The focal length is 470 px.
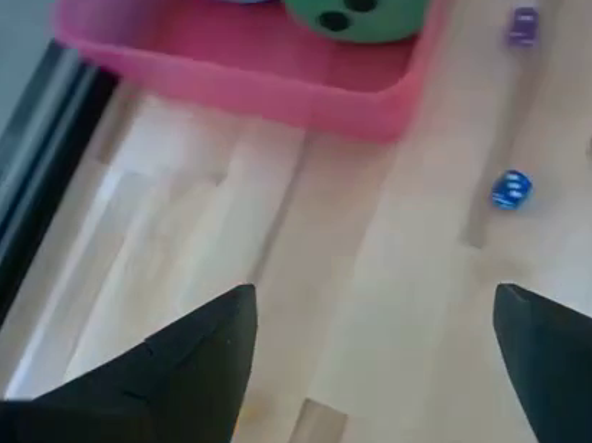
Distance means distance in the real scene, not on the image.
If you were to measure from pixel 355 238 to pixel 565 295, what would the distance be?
101 millimetres

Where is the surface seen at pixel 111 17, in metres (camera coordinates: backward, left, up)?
(-0.284, 0.108, 0.121)

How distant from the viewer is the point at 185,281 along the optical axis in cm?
25.7

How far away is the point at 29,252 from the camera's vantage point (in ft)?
0.944

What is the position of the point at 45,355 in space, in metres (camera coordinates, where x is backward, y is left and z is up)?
(-0.272, 0.139, -0.075)

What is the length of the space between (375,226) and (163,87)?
0.141 meters

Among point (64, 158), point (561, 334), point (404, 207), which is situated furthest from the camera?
point (64, 158)

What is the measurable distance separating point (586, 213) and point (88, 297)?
10.41 inches

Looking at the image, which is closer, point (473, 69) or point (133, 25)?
point (473, 69)

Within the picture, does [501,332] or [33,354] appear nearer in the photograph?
[501,332]

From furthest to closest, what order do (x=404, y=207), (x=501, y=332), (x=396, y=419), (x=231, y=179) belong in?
1. (x=231, y=179)
2. (x=404, y=207)
3. (x=396, y=419)
4. (x=501, y=332)

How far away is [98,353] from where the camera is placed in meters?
0.262

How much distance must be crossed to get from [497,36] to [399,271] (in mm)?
136

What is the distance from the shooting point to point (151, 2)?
29.9cm

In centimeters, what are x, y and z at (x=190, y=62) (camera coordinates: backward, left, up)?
(-21.3, 4.7, 7.2)

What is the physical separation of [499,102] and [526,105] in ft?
0.044

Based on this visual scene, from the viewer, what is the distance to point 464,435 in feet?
0.656

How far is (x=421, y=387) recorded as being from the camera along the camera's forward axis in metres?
0.210

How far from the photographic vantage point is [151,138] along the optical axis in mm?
286

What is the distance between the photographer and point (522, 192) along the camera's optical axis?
0.206 metres

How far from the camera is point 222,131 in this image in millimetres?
273

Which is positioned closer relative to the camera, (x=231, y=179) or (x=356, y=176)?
(x=356, y=176)

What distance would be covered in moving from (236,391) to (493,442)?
0.155 metres
